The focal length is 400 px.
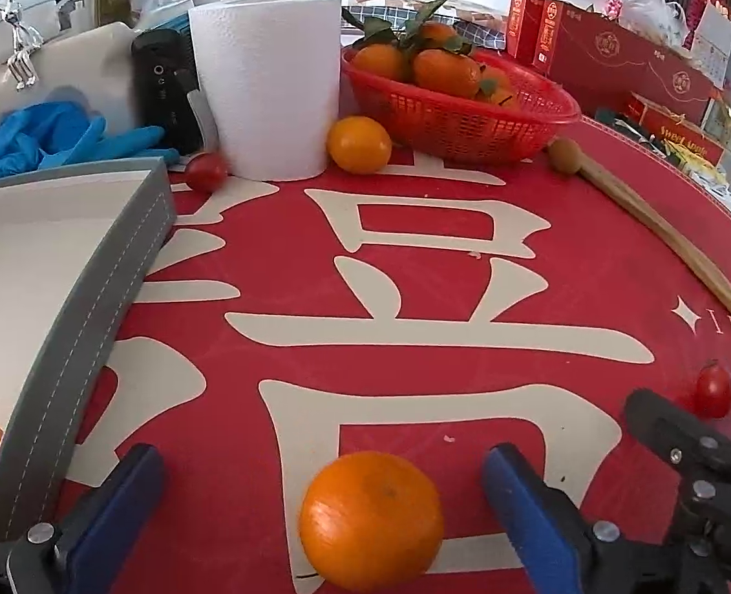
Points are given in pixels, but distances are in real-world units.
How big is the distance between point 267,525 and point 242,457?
22 millimetres

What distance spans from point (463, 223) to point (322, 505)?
152 mm

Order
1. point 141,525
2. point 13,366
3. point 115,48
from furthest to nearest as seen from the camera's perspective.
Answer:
point 115,48
point 13,366
point 141,525

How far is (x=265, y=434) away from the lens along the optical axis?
0.112 metres

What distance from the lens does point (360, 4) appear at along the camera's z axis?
1117 mm

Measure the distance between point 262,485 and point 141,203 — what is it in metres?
0.116

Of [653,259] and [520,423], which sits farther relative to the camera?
[653,259]

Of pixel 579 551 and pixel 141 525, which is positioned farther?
pixel 141 525

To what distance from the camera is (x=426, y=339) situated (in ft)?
0.467

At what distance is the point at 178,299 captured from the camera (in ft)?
0.475

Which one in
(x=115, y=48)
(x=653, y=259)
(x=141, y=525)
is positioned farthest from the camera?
(x=653, y=259)

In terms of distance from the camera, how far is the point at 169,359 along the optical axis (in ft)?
0.414

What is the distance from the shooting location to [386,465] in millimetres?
83

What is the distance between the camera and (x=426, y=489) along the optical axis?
0.081 meters

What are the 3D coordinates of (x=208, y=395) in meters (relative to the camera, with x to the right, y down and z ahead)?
(-0.051, 0.031, 0.119)

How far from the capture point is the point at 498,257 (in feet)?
0.580

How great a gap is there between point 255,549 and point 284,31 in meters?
0.199

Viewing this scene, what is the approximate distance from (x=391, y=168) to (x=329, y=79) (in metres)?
0.063

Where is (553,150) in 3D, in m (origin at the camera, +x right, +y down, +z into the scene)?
(0.130, -0.102, 0.239)

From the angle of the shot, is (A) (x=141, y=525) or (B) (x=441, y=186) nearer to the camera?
(A) (x=141, y=525)

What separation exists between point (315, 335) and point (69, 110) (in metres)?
0.209

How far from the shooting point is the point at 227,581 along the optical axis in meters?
0.081

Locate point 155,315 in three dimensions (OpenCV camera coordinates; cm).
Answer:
(-8.1, 0.6, 13.8)
